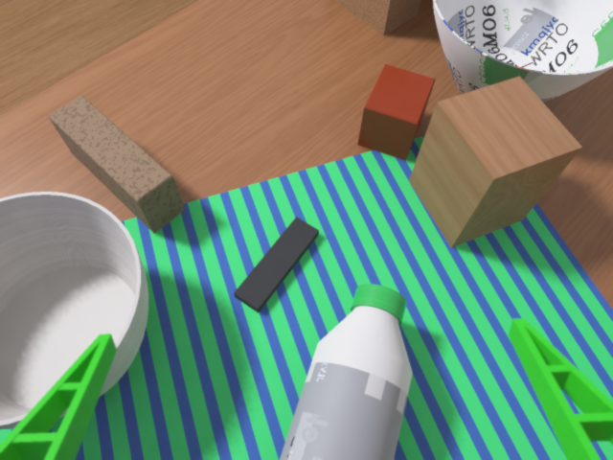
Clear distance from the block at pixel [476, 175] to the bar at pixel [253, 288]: 8.0 cm
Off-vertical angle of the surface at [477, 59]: 19°
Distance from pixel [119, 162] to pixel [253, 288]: 11.8 cm
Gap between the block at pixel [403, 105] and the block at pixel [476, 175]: 1.7 cm
